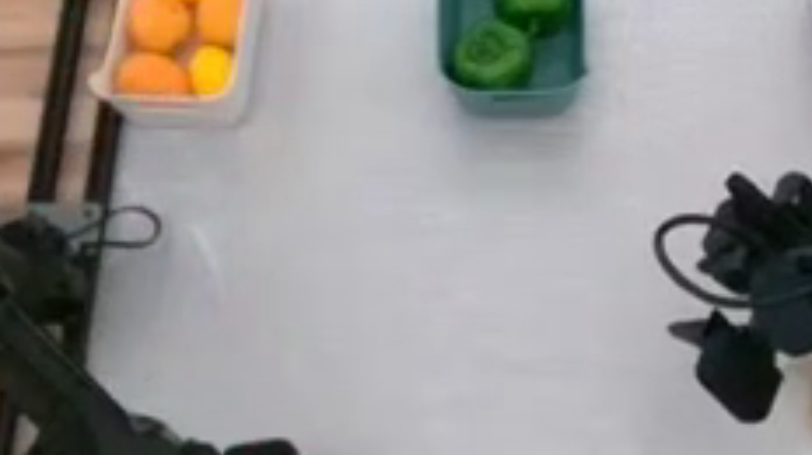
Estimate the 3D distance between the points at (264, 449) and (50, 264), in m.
0.23
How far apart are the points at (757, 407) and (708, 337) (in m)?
0.06
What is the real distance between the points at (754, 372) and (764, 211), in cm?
10.7
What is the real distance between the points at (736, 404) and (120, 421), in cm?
39.4
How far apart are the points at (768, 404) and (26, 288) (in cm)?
58.2
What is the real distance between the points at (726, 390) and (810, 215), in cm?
15.4
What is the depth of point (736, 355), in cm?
73.8
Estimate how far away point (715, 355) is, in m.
0.74
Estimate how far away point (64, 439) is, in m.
0.67
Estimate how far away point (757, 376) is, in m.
0.74
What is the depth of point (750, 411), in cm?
74.2
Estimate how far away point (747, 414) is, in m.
0.75
